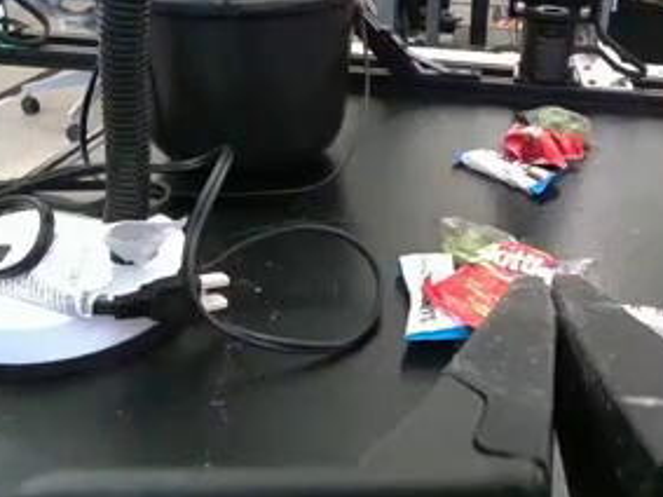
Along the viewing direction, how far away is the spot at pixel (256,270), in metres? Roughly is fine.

0.46 m

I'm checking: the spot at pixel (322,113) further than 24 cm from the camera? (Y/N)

Y

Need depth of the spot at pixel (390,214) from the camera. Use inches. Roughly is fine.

20 in

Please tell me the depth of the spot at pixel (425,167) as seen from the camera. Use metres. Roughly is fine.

0.59 m

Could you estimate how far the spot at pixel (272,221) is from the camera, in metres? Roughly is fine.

0.51 m

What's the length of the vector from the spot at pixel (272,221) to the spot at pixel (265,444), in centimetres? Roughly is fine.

20 cm

